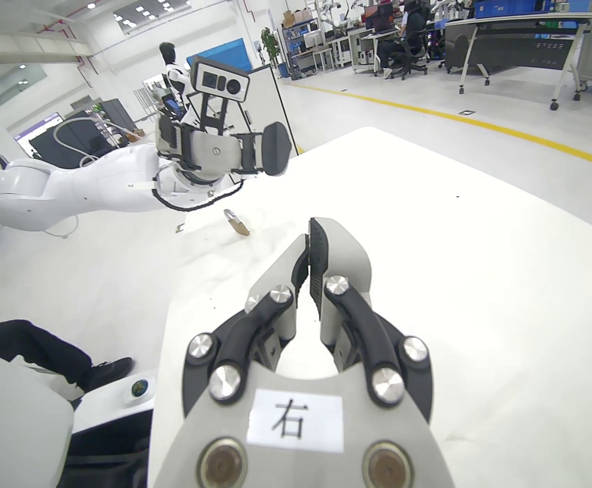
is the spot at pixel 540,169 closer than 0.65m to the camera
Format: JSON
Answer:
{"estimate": false}
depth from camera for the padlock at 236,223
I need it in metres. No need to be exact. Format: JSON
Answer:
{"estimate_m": 0.45}
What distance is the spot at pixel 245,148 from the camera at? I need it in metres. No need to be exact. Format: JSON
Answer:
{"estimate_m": 0.26}
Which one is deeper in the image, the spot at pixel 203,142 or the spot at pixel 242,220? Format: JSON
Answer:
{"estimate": "spot at pixel 242,220"}
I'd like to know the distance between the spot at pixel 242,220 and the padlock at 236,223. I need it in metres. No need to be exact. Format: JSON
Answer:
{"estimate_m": 0.06}
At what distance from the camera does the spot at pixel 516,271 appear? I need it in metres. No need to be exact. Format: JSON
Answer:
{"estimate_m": 0.24}
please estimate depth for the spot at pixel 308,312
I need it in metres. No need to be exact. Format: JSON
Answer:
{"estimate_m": 0.28}
